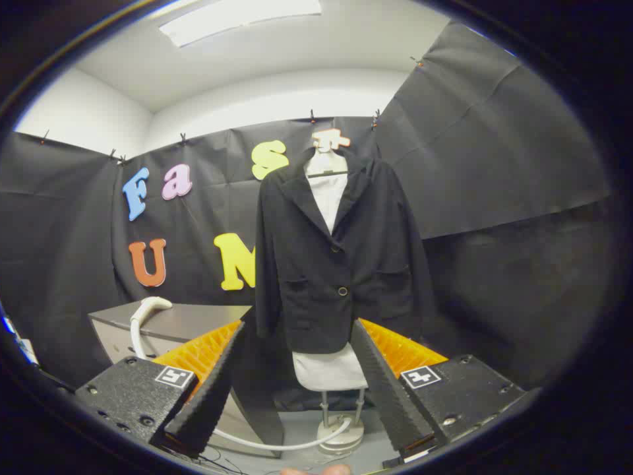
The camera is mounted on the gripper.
Question: Can you measure the black blazer at 337,257 to the white steamer handle at 147,313? Reply in plain English.
Answer: Straight-line distance, the black blazer at 337,257 to the white steamer handle at 147,313: 582 mm.

Question: I need the actual distance from point 322,248 to the grey cabinet at 192,319, not the on-screen one. Answer in a sentence.
Answer: Taking depth into account, point 322,248 and the grey cabinet at 192,319 are 448 mm apart.

Question: At what distance from the camera does the grey cabinet at 192,319 appear? Answer in a sentence.
Answer: Looking through the camera, the grey cabinet at 192,319 is about 495 mm away.

Question: The white steamer handle at 147,313 is how far from the camera? Answer in a sentence.
Answer: The photo places the white steamer handle at 147,313 at a depth of 426 mm.

Question: Please tell me the depth of the black blazer at 337,257 as seen from the camera. Answer in a sentence.
Answer: The depth at the black blazer at 337,257 is 531 mm.

